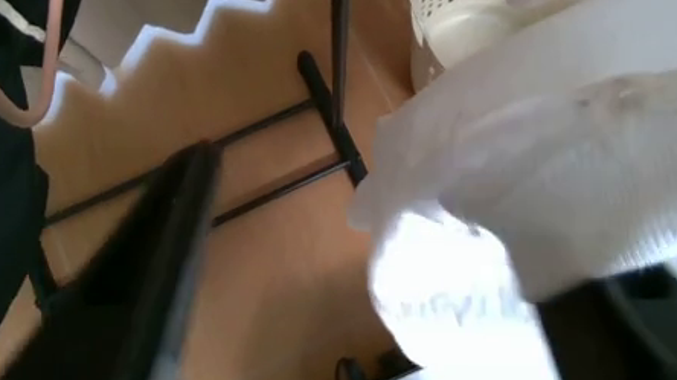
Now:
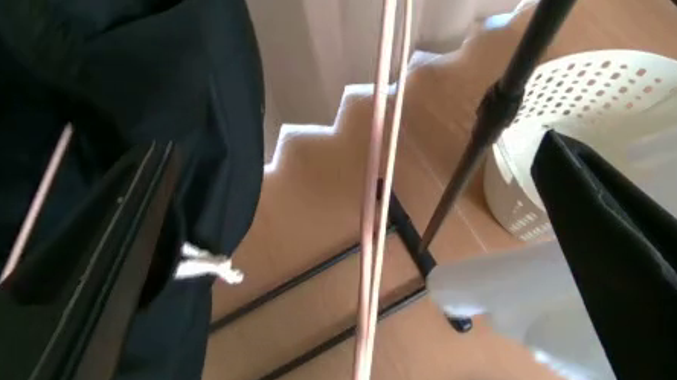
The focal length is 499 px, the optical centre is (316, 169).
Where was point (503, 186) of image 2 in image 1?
[422, 58]
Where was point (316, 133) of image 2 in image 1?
[247, 8]
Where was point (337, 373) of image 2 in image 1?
[237, 245]
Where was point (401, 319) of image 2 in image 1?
[311, 191]
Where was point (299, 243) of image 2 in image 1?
[216, 113]
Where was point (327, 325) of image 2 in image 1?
[236, 196]
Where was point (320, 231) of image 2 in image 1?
[239, 102]
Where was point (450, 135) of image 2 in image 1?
[385, 15]
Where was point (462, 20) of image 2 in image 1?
out of view
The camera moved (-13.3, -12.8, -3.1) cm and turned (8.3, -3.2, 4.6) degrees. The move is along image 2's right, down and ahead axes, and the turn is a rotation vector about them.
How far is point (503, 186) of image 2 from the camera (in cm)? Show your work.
Match in image 1: (422, 58)
Lens distortion: small
Corrected for the turn = (422, 58) rotated by (-8.3, 3.2, -4.6) degrees = (442, 122)
Disparity in y = 122 - 186 = -64 px
Pixels from centre = 122 - 169 = -47 px
Depth = (focal length * move down - pixels from centre * move ahead) / disparity = (499 * (-12.8) - (-47) * (-3.1)) / (-64) = (-6387.2 - 145.7) / (-64) = -6532.9 / (-64) = 102.1 cm
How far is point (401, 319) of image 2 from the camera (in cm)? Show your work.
Match in image 1: (311, 191)
Lens distortion: small
Corrected for the turn = (311, 191) rotated by (-8.3, 3.2, -4.6) degrees = (344, 264)
Disparity in x = 344 - 401 = -57 px
Pixels from centre = 344 - 316 = 28 px
Depth = (focal length * move right - pixels from centre * move ahead) / disparity = (499 * (-13.3) - 28 * (-3.1)) / (-57) = (-6636.7 - (-86.8)) / (-57) = -6549.9 / (-57) = 114.9 cm
